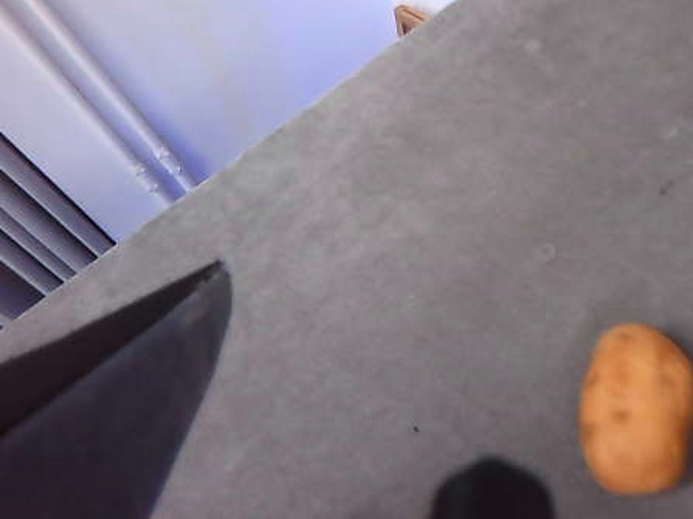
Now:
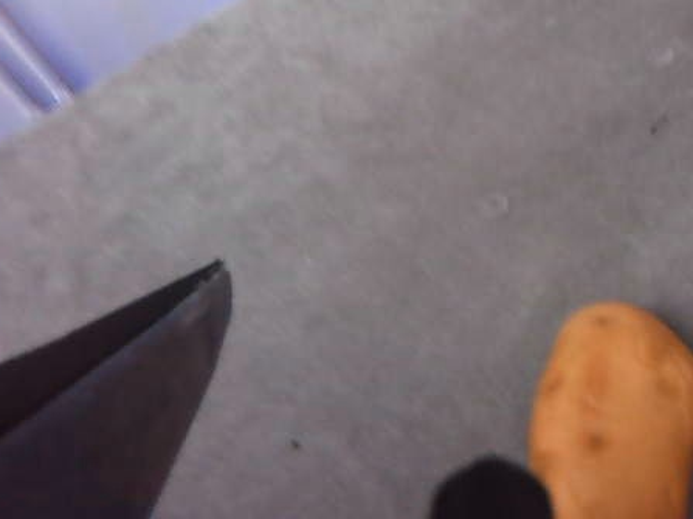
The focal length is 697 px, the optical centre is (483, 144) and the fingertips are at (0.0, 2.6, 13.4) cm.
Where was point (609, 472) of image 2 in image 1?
[631, 435]
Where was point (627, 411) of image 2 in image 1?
[642, 396]
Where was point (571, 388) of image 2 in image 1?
[605, 381]
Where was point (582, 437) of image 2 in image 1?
[612, 413]
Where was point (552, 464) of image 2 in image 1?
[594, 431]
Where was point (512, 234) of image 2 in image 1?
[559, 274]
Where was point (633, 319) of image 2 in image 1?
[645, 335]
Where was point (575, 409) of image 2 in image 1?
[608, 395]
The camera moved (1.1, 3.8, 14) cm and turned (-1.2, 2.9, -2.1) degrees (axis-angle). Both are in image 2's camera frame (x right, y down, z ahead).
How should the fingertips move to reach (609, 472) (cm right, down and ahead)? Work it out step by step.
Match in image 1: (631, 435)
Lens distortion: small
With the camera's turn undone = (631, 435) rotated by (1.2, -2.9, 2.1) degrees = (583, 420)
Disparity in y = 420 - 472 = -52 px
Pixels from centre = 420 - 144 = 276 px
Depth = (focal length * move down - pixels from centre * move ahead) / disparity = (697 * 3.8 - 276 * 14) / (-52) = (2648.6 - 3864) / (-52) = -1215.4 / (-52) = 23.4 cm
Right of the camera = (x - centre x) * depth / focal length = (609 - 483) * 23.4 / 697 = 4.2 cm
Down from the camera = (y - centre y) * depth / focal length = (472 - 144) * 23.4 / 697 = 11.0 cm
From the fingertips = (right, down, depth) - fingertips = (4.2, 11.0, 23.4) - (0.0, 2.6, 13.4) = (4.2, 8.4, 10.0) cm
Between the fingers? no
